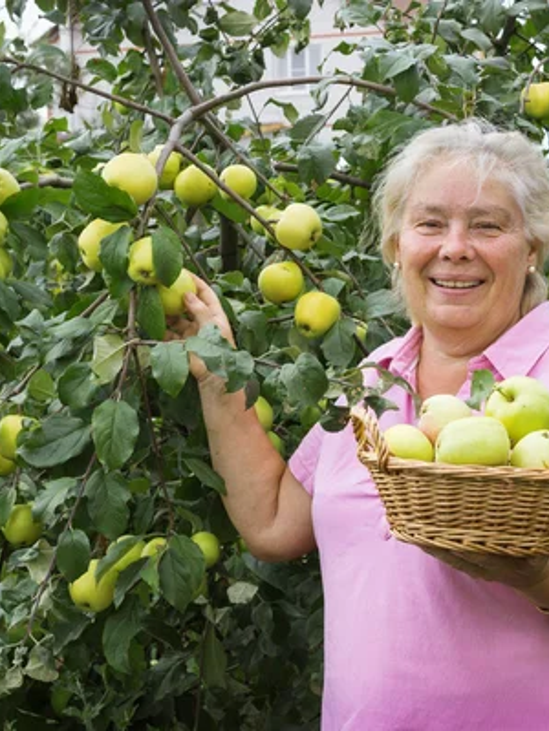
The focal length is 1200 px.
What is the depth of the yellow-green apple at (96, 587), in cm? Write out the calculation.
Opposite edges: (97, 560), (79, 608)
Physical size ≈ 7.4 cm
Size in pixels = √((97 − 79)² + (608 − 560)²) = 51 px
Depth = focal length × physical size ÷ size in pixels = 1200 × 7.4 ÷ 51 = 174.1 cm
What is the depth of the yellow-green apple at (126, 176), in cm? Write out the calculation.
Opposite edges: (110, 159), (157, 190)
Physical size ≈ 7.5 cm
Size in pixels = √((157 − 110)² + (190 − 159)²) = 56 px
Depth = focal length × physical size ÷ size in pixels = 1200 × 7.5 ÷ 56 = 160.7 cm
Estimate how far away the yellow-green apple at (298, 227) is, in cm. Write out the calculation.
Opposite edges: (273, 227), (322, 227)
Physical size ≈ 7.5 cm
Size in pixels = 322 − 273 = 49 px
Depth = focal length × physical size ÷ size in pixels = 1200 × 7.5 ÷ 49 = 183.7 cm
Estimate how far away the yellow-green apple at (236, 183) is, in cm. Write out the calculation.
Opposite edges: (224, 168), (254, 193)
Physical size ≈ 6.6 cm
Size in pixels = √((254 − 224)² + (193 − 168)²) = 39 px
Depth = focal length × physical size ÷ size in pixels = 1200 × 6.6 ÷ 39 = 203.1 cm
